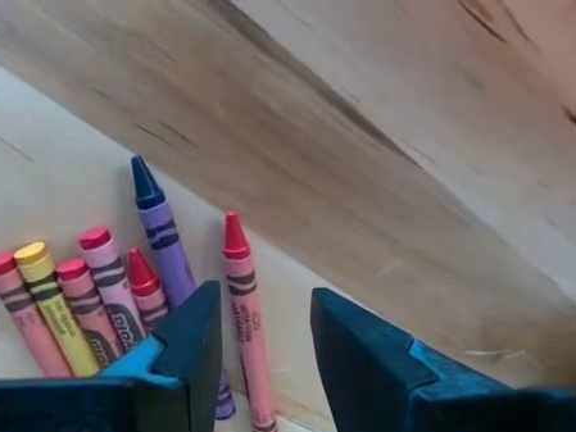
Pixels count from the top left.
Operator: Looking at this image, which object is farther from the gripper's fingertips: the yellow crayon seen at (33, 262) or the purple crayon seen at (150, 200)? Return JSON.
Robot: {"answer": "yellow crayon"}
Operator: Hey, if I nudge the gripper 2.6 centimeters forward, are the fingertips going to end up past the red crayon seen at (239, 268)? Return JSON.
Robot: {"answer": true}
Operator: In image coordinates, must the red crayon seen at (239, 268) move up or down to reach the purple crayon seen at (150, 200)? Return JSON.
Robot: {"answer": "up"}
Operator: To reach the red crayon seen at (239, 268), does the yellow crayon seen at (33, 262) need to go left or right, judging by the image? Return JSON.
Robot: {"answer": "right"}
